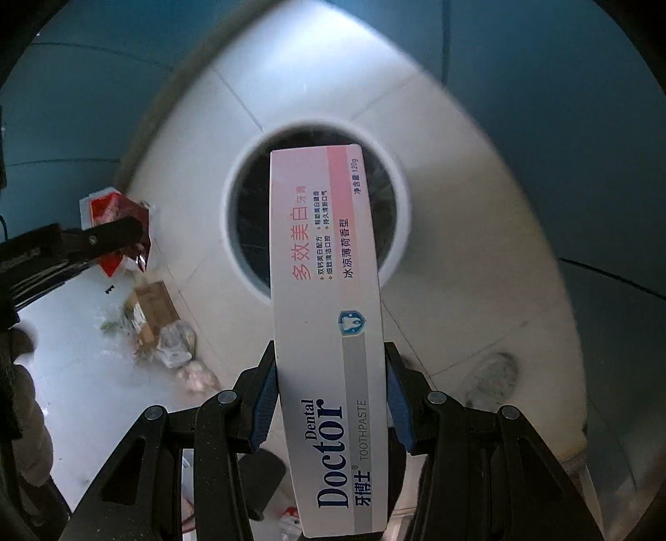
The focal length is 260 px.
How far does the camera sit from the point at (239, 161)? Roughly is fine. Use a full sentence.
From the viewpoint of this photo, the point at (239, 161) is 11 inches away.
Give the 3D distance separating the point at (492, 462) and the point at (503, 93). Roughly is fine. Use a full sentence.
The distance from the point at (492, 462) to the point at (503, 93) is 14 inches.
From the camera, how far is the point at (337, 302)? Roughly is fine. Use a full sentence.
In camera coordinates, the point at (337, 302) has a depth of 4 inches.
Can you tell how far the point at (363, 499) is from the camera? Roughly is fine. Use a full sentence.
The camera is separated from the point at (363, 499) by 3 inches.
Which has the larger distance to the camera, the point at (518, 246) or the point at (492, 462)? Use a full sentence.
Comparing the point at (492, 462) and the point at (518, 246), the more distant object is the point at (518, 246).
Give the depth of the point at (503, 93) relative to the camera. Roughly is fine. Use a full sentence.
In this image, the depth of the point at (503, 93) is roughly 8 inches.
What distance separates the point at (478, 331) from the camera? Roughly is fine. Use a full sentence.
The point at (478, 331) has a depth from the camera of 18 inches.
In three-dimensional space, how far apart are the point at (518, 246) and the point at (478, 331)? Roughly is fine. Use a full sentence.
The direct distance between the point at (518, 246) and the point at (478, 331) works out to 7 inches.
